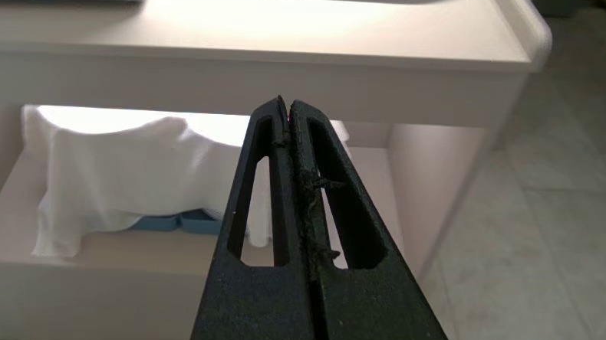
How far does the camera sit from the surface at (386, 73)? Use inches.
The surface at (386, 73) lies at roughly 21.7in from the camera.
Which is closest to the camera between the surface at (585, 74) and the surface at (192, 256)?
For the surface at (585, 74) versus the surface at (192, 256), closer to the camera is the surface at (192, 256).
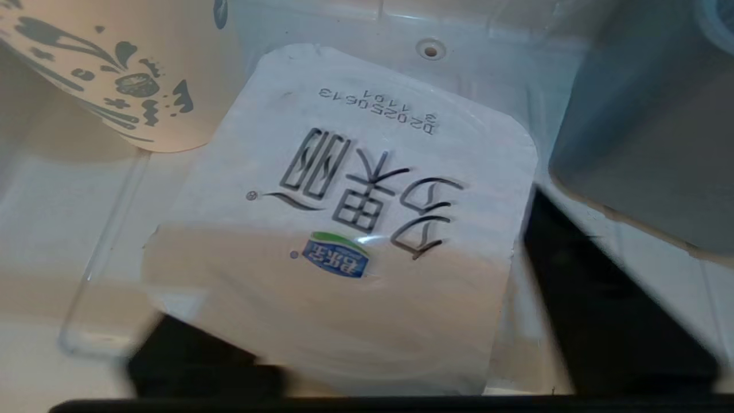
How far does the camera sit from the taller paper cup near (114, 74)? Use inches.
The taller paper cup near (114, 74) lies at roughly 3.9in from the camera.
